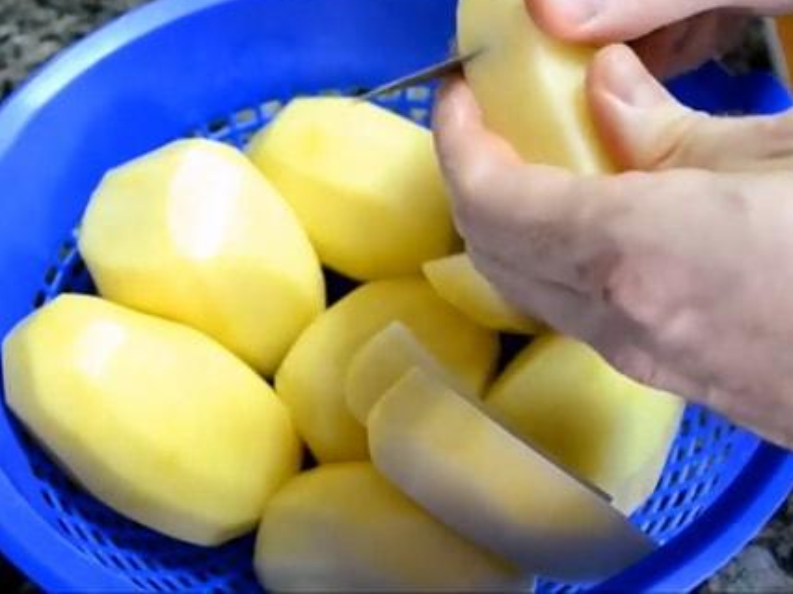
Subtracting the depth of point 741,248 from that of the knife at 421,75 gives 14 centimeters.
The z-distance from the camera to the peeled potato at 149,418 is 68 centimeters.
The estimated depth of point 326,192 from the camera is 75 centimeters.
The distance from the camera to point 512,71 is 66 centimeters.
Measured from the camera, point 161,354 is 70 centimeters away.
